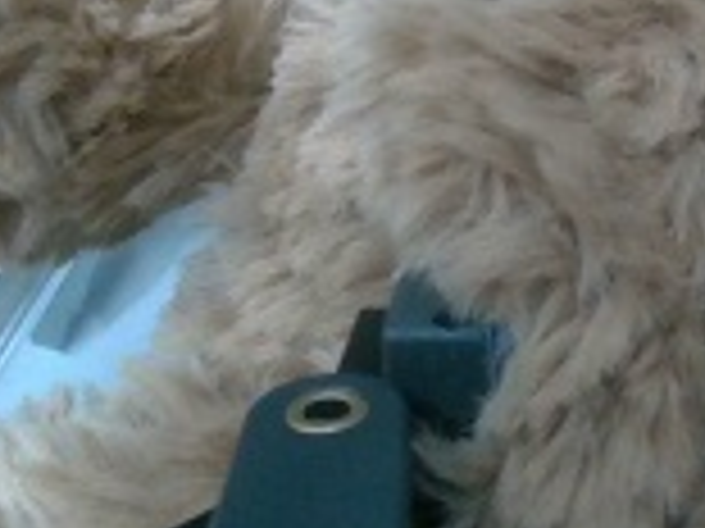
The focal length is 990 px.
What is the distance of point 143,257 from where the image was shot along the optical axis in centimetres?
31.9

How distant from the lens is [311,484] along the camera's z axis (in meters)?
0.07

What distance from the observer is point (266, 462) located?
69mm

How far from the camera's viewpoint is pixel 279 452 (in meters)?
0.07

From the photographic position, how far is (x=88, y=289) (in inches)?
12.44
